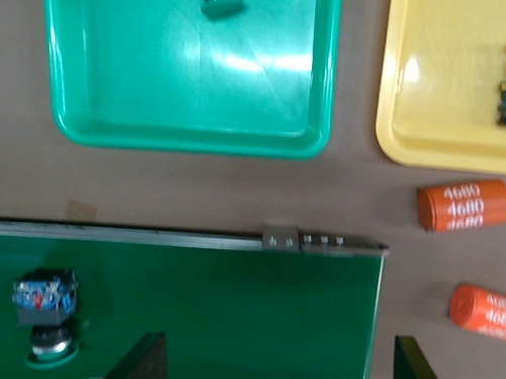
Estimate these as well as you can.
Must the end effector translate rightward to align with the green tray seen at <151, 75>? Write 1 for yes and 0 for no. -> 0
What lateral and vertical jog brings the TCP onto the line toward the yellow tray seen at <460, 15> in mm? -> right 156 millimeters and up 213 millimeters
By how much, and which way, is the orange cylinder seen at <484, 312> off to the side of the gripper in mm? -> right 194 millimeters
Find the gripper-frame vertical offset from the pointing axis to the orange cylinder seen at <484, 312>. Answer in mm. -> down 79 millimeters
